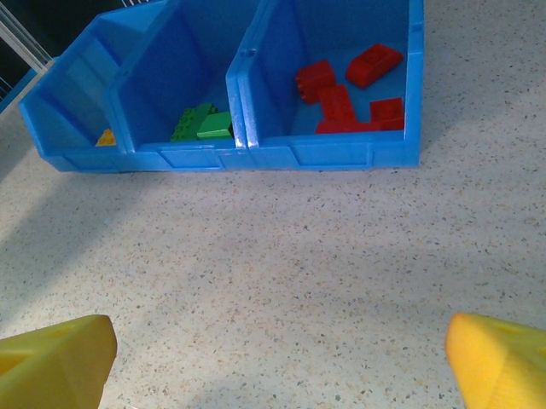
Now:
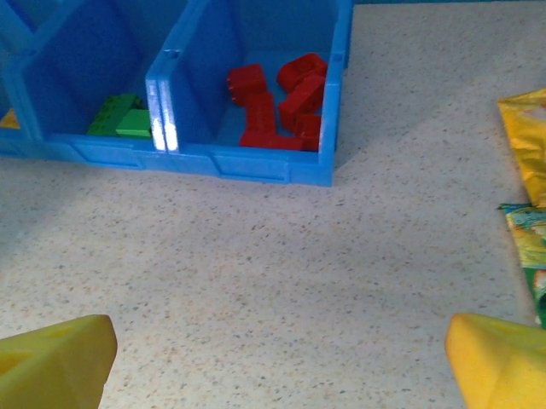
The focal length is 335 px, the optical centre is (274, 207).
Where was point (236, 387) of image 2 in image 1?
[296, 344]
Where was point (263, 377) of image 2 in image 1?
[322, 335]
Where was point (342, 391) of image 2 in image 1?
[405, 347]
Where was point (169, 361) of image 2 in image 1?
[233, 321]
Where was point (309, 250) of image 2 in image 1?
[364, 216]
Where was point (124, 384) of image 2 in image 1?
[194, 341]
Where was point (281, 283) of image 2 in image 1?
[337, 247]
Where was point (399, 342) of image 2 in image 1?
[466, 299]
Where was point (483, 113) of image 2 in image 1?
out of view
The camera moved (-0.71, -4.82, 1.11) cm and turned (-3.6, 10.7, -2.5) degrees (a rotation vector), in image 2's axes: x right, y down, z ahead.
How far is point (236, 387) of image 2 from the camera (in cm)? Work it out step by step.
Same point in image 1: (296, 344)
Lens distortion: small
Without the rotation = (296, 344) rotated by (3.6, -10.7, 2.5) degrees = (228, 320)
Shift in y = 320 - 387 = -67 px
Pixels from centre = 320 - 207 = 113 px
Depth = (focal length * move down - pixels from centre * move ahead) / shift = (335 * (-4.82) - 113 * 1.11) / (-67) = (-1614.7 - 125.43) / (-67) = -1740.13 / (-67) = 26.0 cm
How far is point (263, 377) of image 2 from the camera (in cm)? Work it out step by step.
Same point in image 1: (322, 335)
Lens distortion: small
Without the rotation = (322, 335) rotated by (3.6, -10.7, 2.5) degrees = (254, 311)
Shift in y = 311 - 377 = -66 px
Pixels from centre = 311 - 207 = 104 px
Depth = (focal length * move down - pixels from centre * move ahead) / shift = (335 * (-4.82) - 104 * 1.11) / (-66) = (-1614.7 - 115.44) / (-66) = -1730.14 / (-66) = 26.2 cm
